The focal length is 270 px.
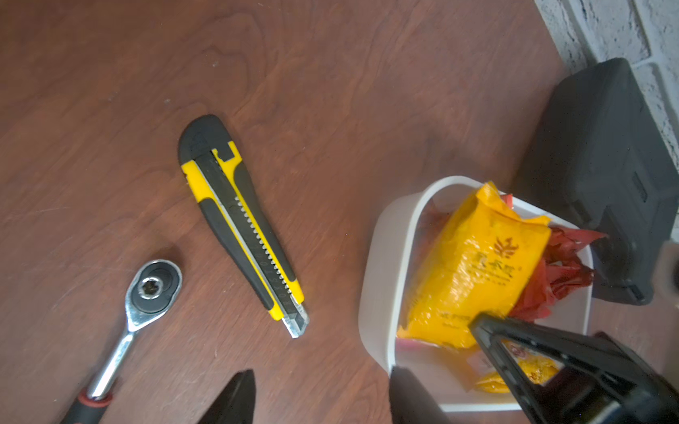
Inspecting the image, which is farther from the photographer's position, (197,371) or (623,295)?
(623,295)

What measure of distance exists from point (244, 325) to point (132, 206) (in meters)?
0.111

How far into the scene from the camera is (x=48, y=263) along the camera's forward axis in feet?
0.507

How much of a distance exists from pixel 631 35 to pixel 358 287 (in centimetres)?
45.3

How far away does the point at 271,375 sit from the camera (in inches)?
8.31

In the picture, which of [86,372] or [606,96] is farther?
[606,96]

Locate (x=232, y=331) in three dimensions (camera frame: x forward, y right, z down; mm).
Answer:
(198, -82, 86)

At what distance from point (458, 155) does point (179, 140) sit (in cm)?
27.1

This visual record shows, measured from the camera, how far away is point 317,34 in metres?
0.237

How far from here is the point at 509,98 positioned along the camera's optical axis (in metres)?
0.350

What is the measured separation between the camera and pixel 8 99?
5.88 inches

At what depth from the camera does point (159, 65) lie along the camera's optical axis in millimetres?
183

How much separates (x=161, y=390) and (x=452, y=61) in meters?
0.389

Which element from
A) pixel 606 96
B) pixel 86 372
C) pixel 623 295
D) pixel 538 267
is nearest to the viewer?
pixel 86 372

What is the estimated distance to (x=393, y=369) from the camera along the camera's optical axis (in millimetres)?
88

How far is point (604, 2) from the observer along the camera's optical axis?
0.357 meters

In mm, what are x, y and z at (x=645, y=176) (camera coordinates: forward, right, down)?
(352, 371, -40)

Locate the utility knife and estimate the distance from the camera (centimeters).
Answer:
(242,228), 18.9 centimeters
